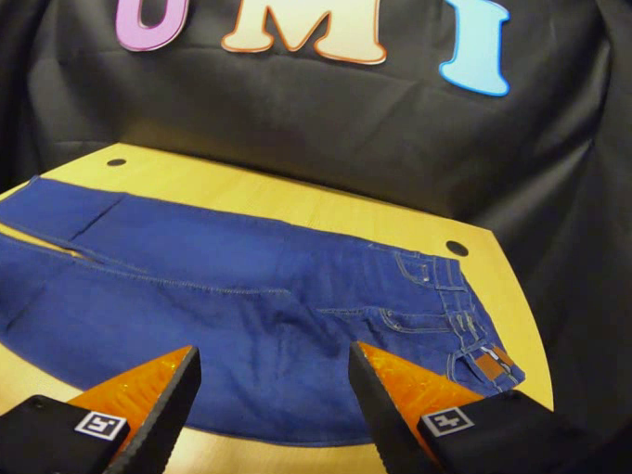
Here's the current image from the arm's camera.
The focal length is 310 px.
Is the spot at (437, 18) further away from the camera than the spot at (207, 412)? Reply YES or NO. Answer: YES
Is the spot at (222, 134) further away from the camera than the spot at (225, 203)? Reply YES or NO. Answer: YES
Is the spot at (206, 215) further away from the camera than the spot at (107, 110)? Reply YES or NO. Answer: NO
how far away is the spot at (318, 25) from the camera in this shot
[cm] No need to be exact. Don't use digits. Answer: forty-six centimetres
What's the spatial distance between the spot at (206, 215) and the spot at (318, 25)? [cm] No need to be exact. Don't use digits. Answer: forty-nine centimetres
